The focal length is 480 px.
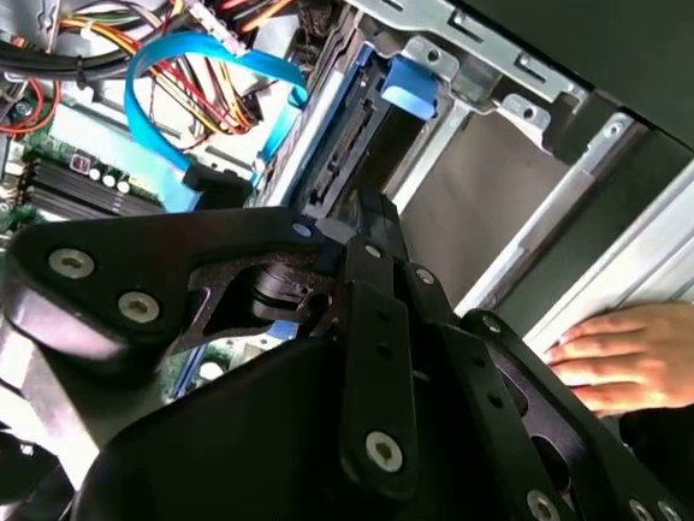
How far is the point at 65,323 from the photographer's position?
6.6 cm

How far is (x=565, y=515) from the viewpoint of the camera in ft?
0.226

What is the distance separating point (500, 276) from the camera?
0.173 metres

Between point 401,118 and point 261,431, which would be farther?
point 401,118

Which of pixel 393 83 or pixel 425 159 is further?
pixel 425 159

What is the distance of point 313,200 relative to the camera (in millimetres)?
170

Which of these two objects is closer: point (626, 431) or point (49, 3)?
point (49, 3)

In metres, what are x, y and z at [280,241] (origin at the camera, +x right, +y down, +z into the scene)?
(-0.015, -0.004, 0.106)

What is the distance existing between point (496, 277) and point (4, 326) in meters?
0.147

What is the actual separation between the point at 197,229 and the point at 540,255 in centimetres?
11.8

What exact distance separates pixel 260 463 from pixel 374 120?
118mm

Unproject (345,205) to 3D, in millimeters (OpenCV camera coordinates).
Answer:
(0, -19, 165)

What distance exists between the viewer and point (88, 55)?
24.2 cm

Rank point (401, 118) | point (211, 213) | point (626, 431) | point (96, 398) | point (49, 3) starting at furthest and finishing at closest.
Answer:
1. point (626, 431)
2. point (49, 3)
3. point (401, 118)
4. point (211, 213)
5. point (96, 398)

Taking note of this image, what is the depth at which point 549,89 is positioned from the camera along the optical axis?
0.136 meters

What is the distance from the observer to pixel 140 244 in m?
0.082

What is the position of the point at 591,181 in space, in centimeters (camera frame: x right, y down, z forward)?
(7.8, -2.5, 15.2)

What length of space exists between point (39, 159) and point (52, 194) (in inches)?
0.93

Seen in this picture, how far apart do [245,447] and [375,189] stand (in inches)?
4.59

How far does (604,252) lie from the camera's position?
6.36 inches

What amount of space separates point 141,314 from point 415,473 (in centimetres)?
4.5

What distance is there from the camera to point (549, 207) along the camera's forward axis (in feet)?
0.519

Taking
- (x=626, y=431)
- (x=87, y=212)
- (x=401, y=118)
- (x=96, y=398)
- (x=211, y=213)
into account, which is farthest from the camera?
(x=626, y=431)
